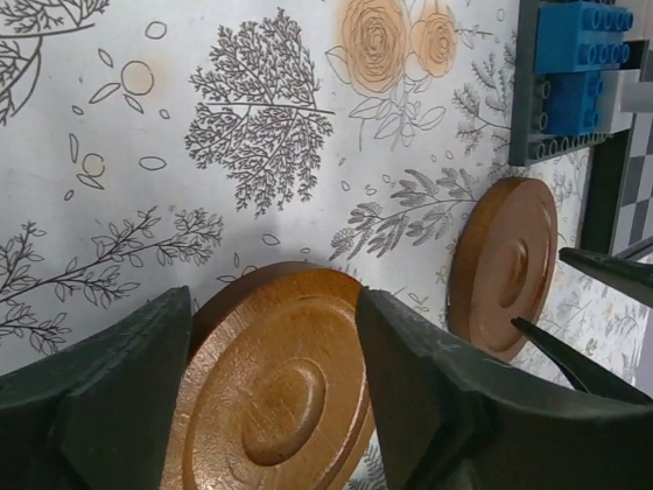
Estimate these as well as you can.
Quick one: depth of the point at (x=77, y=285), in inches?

4.9 in

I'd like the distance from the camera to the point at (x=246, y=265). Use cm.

16.6 cm

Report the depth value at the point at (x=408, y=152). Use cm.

21.8 cm

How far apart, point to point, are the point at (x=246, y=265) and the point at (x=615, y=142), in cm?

31.0 cm

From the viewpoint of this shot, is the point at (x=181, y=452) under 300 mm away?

yes

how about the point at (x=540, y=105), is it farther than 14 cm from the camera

yes

